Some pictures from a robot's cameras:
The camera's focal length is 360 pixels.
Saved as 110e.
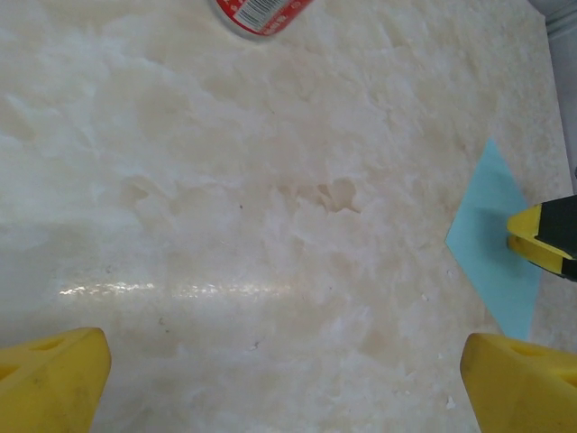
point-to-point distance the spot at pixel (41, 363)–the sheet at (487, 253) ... 0.433 m
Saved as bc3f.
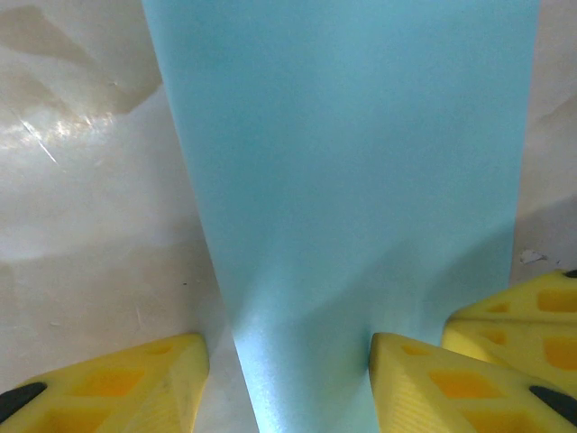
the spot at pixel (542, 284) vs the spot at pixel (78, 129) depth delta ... 0.030 m
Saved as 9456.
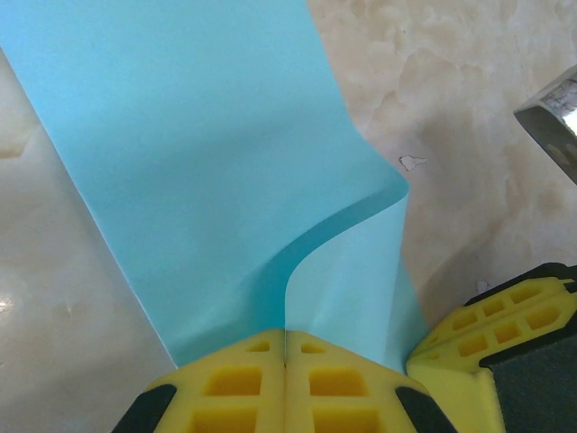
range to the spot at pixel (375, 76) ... 0.146 m
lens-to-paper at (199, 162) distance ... 0.106 m
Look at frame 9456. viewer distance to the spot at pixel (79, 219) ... 0.090 m
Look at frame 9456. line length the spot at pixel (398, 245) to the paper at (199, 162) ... 0.085 m
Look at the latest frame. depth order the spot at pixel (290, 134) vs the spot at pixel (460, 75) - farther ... the spot at pixel (460, 75)
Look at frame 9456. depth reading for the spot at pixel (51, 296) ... 0.086 m
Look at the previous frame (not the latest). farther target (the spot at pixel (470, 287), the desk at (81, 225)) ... the spot at pixel (470, 287)
